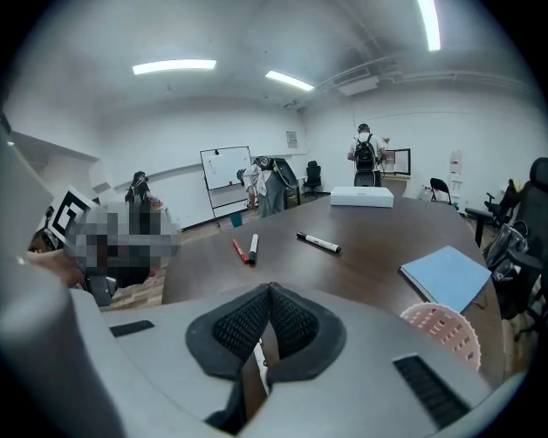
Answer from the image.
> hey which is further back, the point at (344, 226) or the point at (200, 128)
point at (200, 128)
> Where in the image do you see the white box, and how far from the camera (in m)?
(362, 198), 0.59 metres
